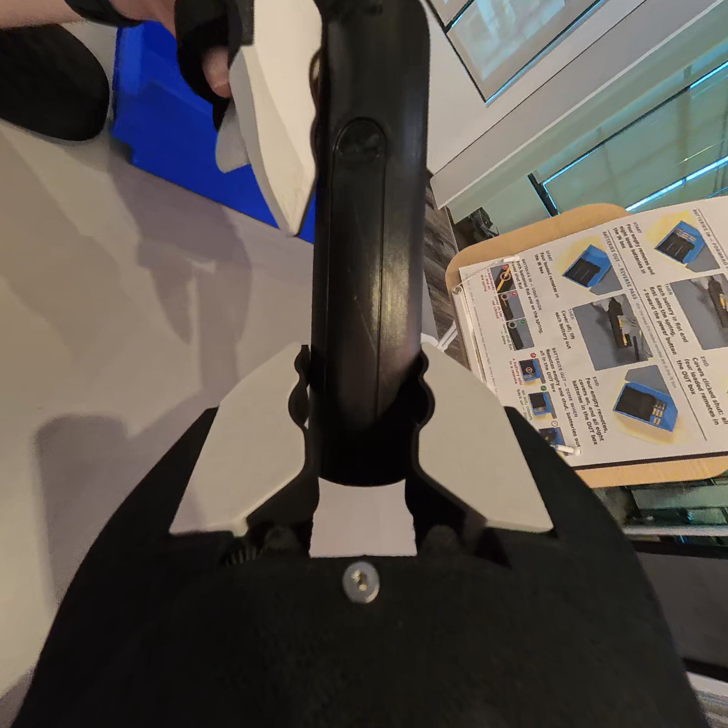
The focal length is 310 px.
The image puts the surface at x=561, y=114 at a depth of 252.8 cm.
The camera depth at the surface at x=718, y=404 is 31.3 cm.
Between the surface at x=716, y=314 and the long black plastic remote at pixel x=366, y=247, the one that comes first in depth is the long black plastic remote at pixel x=366, y=247.
